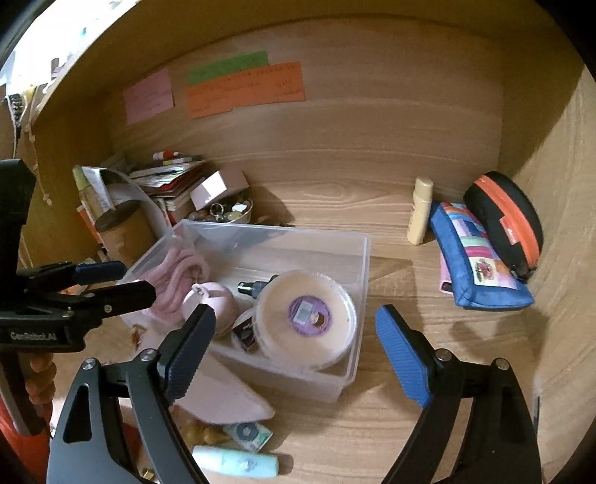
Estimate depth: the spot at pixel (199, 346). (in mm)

The distance between the camera and the spot at pixel (199, 346) comes out to 87 millimetres.

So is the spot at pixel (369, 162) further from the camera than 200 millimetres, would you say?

yes

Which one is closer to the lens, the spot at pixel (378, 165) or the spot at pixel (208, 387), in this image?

Of the spot at pixel (378, 165) and the spot at pixel (208, 387), nearest the camera position is the spot at pixel (208, 387).

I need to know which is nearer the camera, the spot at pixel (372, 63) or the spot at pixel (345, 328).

Comparing the spot at pixel (372, 63) and the spot at pixel (345, 328), the smaller distance from the camera belongs to the spot at pixel (345, 328).

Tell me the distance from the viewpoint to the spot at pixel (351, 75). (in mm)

The spot at pixel (351, 75) appears at a camera distance of 245 millimetres.

